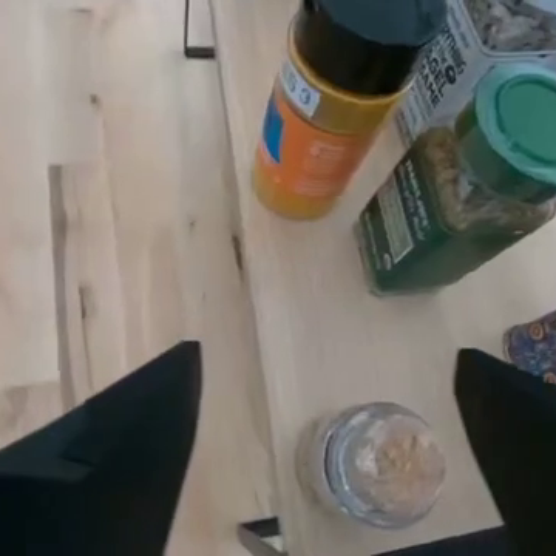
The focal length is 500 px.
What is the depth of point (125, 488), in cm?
6.7
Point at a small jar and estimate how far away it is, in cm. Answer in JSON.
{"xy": [369, 456], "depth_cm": 15.6}
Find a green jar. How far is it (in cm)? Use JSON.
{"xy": [476, 184], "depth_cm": 15.9}
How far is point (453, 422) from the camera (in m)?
0.225
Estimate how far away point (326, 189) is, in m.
0.218
